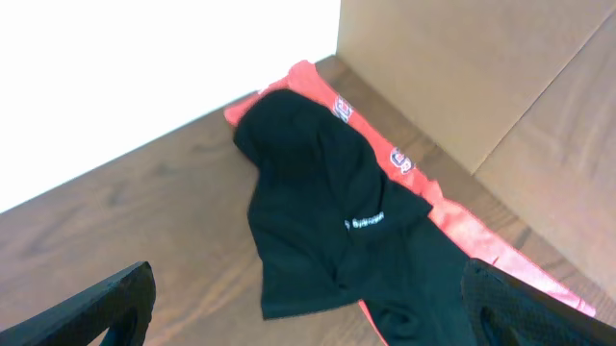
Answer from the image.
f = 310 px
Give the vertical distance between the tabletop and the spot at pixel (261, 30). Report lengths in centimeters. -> 13.7 cm
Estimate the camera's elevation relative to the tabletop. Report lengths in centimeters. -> 48.5 cm
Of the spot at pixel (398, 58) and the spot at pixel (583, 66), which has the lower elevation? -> The spot at pixel (398, 58)
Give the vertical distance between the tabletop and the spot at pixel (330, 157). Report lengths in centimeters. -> 2.9 cm
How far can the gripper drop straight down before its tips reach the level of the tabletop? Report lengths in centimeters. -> 38.6 cm
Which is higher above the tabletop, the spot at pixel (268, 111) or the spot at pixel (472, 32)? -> The spot at pixel (472, 32)
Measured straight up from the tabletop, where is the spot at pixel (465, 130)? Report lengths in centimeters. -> 6.6 cm
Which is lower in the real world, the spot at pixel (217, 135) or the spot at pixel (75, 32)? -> The spot at pixel (217, 135)
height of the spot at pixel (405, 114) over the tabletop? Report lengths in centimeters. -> 0.0 cm
